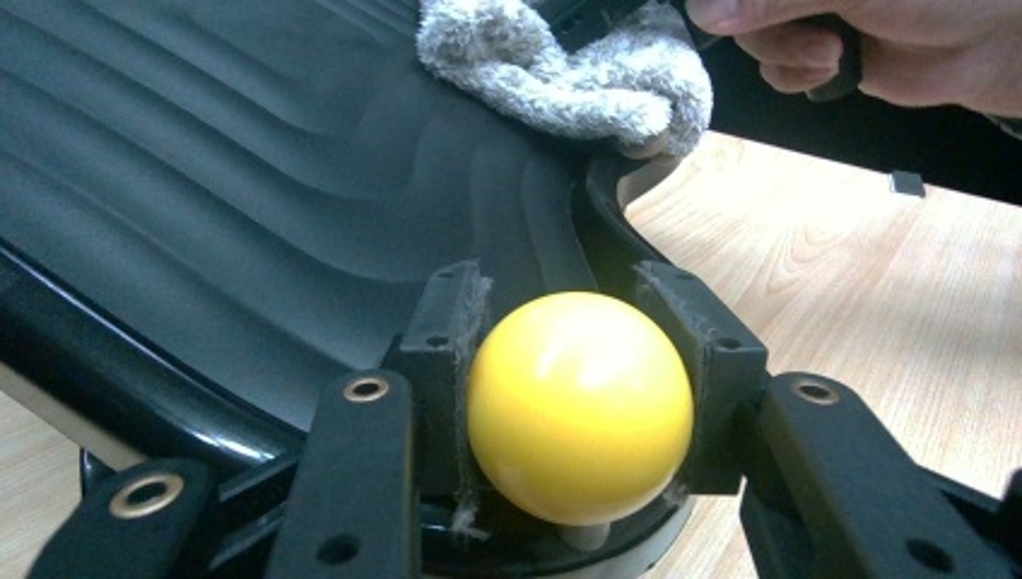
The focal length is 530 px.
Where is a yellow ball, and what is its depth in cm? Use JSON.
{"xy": [579, 392], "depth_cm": 7.4}
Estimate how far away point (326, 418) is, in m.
0.067
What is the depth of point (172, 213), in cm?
14.2
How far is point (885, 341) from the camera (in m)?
0.285
